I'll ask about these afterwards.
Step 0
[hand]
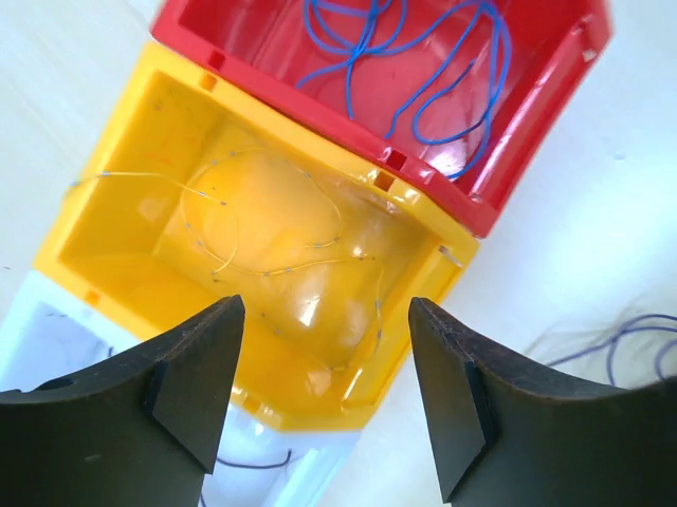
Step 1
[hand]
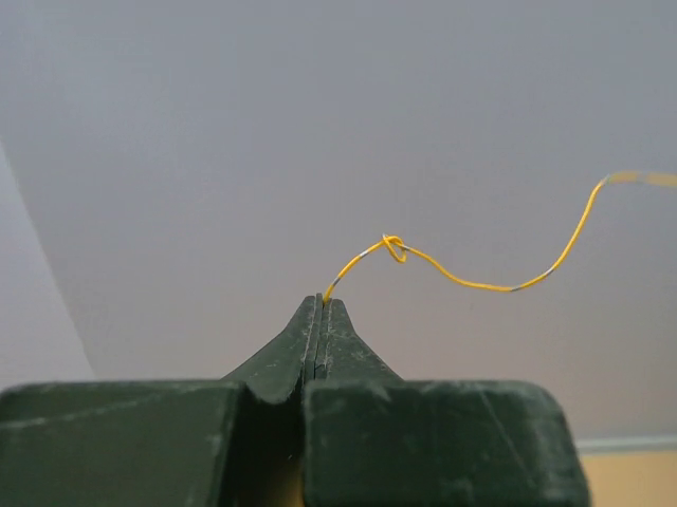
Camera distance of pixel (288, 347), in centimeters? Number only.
9.6

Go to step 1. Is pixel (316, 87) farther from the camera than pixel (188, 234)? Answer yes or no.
No

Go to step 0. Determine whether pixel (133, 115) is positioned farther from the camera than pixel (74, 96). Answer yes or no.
No

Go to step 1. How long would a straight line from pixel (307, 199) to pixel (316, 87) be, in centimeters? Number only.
15.0

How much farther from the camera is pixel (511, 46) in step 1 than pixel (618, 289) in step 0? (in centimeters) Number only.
28.1

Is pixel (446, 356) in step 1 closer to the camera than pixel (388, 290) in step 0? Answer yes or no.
No

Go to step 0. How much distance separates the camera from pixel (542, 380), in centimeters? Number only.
7.4

